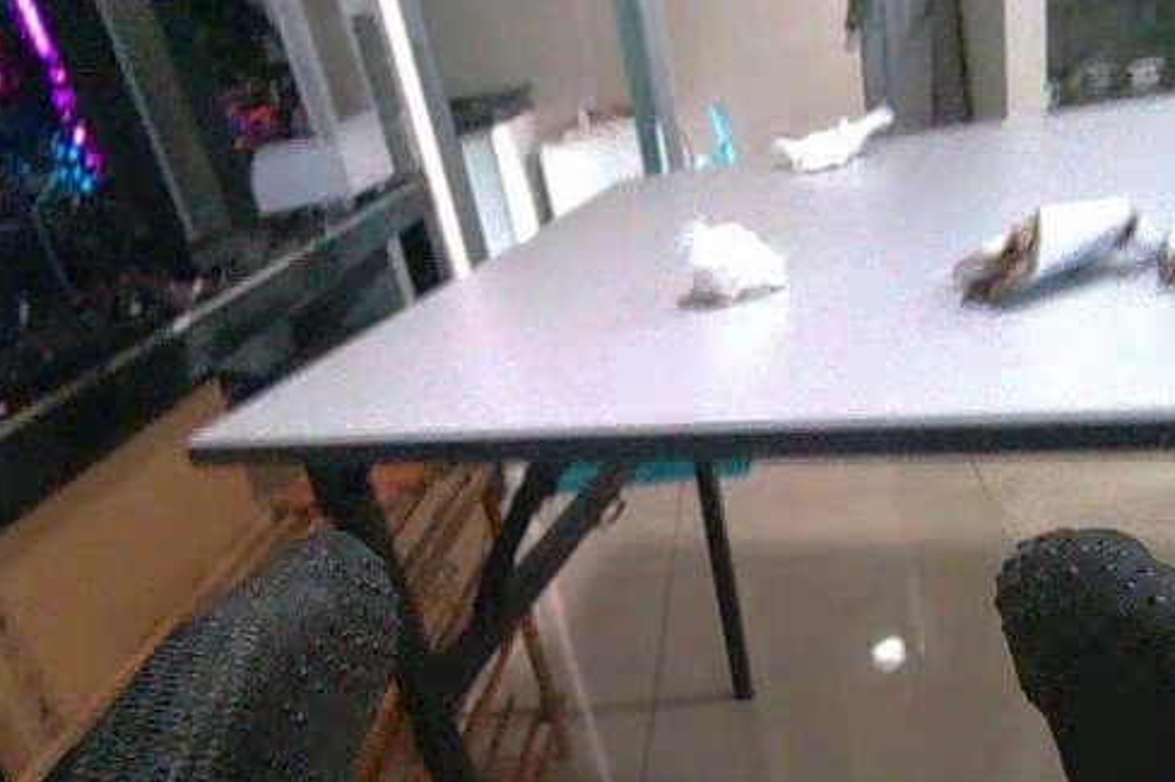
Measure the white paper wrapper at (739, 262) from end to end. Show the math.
True size ≈ 5.9 cm
Edges: (687, 262), (783, 262)
Size in pixels = 783 - 687 = 96 px
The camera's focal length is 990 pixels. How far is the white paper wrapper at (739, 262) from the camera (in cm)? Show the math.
Depth = focal length × true size / size in pixels = 990 × 5.9 / 96 = 60.8 cm
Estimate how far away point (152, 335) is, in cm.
101.6
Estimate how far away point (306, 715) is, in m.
0.08
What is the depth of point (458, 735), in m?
0.70
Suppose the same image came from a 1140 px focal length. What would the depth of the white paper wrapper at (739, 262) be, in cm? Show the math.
Depth = focal length × true size / size in pixels = 1140 × 5.9 / 96 = 70.1 cm
